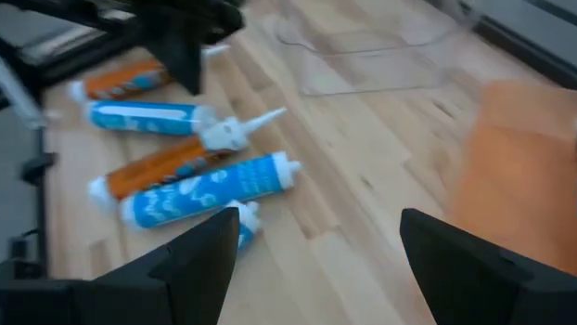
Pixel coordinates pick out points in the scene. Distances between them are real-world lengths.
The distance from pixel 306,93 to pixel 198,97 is 7.6 inches.
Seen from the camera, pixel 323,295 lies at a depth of 12.8 inches.
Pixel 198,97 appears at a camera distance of 20.8 inches.
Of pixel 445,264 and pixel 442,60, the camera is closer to pixel 445,264.
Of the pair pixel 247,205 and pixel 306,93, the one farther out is pixel 306,93.
